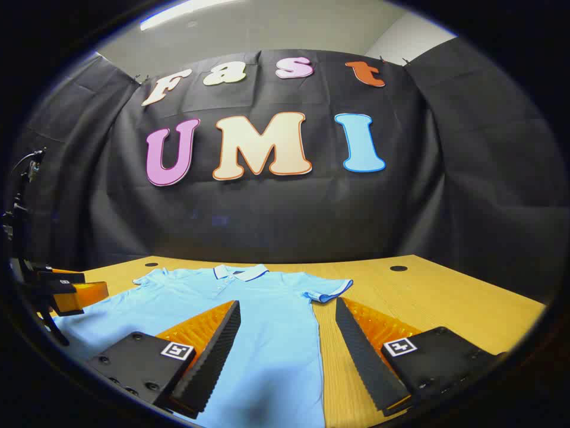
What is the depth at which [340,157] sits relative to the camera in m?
0.67

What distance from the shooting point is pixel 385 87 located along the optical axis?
662mm

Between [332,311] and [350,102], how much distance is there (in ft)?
2.89

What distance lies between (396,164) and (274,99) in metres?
0.60

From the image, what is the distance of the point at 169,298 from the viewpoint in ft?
1.05

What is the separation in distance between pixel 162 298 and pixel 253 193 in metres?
0.49

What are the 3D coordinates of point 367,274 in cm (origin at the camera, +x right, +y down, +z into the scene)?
(23.4, 19.5, 47.8)

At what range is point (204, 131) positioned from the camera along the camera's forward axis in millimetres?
668

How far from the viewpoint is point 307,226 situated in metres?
0.67

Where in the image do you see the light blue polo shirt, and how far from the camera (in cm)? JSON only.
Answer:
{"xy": [257, 308], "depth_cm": 32.4}

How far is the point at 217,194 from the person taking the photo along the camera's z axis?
26.43 inches

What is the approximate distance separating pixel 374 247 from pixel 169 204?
2.728 ft

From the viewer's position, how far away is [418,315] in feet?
0.76

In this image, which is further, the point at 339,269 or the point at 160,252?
the point at 160,252

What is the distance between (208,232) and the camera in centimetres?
67.6

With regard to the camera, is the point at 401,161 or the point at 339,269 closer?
the point at 339,269

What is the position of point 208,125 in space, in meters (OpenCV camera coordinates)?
(-0.319, -0.421, 0.669)

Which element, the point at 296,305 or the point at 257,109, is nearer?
the point at 296,305
